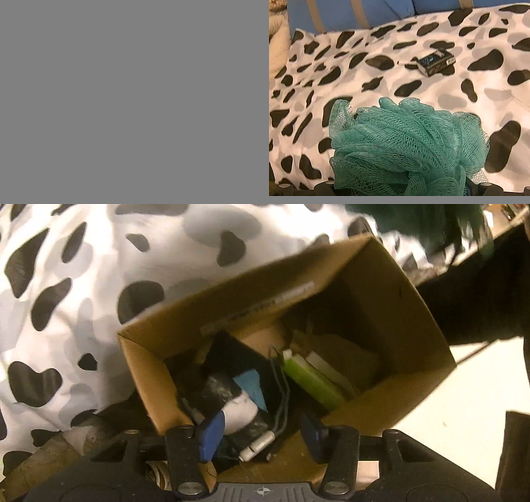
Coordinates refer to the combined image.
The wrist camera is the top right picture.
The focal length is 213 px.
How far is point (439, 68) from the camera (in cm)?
43.6
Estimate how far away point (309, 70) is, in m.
0.733
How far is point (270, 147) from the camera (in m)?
0.523
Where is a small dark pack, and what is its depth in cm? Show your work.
Location: (434, 61)
Edges: (419, 70), (452, 54)
Span in the image = √((452 - 419)² + (70 - 54)²) = 37 px
Real span ≈ 7.9 cm
Depth = focal length · real span / span in the image = 213 · 7.9 / 37 = 45.5 cm
